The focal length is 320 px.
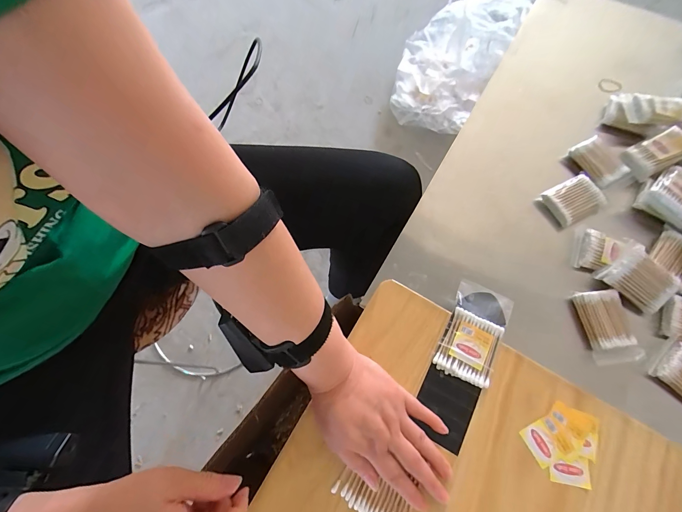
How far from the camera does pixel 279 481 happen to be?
33.2cm

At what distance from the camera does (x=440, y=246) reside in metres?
0.468

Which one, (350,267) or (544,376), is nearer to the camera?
(544,376)

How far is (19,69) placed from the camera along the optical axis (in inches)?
4.78

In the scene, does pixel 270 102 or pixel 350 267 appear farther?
pixel 270 102

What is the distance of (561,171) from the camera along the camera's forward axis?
51.7cm

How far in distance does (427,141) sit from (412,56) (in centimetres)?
42.1

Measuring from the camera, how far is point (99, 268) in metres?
0.311

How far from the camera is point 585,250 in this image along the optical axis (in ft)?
1.486

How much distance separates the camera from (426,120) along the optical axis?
1.081m

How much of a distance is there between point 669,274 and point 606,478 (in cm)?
27.1

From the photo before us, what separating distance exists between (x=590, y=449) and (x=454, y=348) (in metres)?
0.167

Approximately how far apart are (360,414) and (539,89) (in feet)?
2.614

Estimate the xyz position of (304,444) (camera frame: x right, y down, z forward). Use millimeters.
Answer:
(-39, 199, 339)

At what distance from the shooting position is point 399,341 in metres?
0.376

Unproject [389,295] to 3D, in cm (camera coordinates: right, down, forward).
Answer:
(6.0, 4.9, 39.8)

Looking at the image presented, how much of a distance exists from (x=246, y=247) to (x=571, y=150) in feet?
1.839

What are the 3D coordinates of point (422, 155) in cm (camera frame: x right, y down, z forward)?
(26.9, -33.0, 105.8)

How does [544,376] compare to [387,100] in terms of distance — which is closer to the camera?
[544,376]

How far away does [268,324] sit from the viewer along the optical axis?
257 millimetres

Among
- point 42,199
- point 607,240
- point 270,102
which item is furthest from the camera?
point 270,102

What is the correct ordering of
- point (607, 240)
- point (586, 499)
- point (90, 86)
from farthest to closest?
point (607, 240), point (586, 499), point (90, 86)

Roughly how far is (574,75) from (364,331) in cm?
75.6
